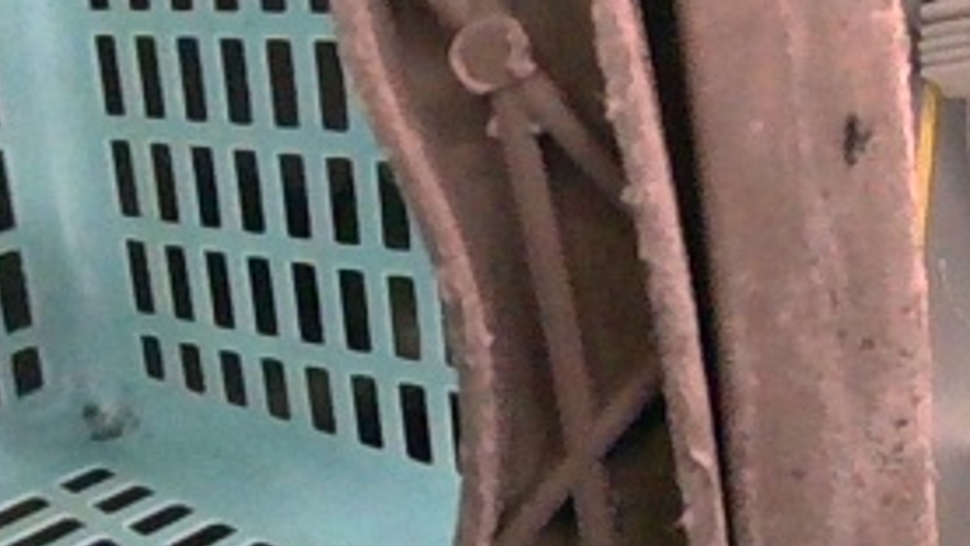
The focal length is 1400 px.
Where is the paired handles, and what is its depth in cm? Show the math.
Position in the image: (726, 299)
Edge pixels: (437, 264), (913, 238)
Apparent size = √((913 − 437)² + (264 − 238)²) = 477 px
Actual size ≈ 2.6 cm
Distance from the camera = focal length × actual size ÷ apparent size = 1400 × 2.6 ÷ 477 = 7.6 cm
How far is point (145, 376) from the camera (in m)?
0.39
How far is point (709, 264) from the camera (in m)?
0.07
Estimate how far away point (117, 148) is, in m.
0.37
